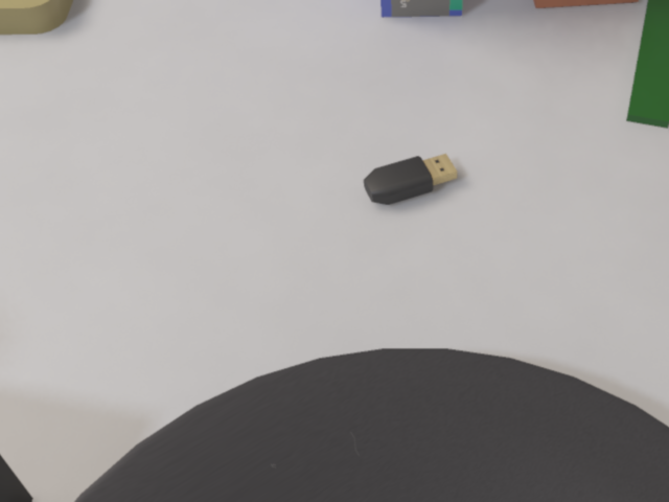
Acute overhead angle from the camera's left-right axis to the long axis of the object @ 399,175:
19°
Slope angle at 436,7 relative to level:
90°
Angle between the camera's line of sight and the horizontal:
50°
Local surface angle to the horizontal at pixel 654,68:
0°
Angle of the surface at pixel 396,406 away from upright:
70°
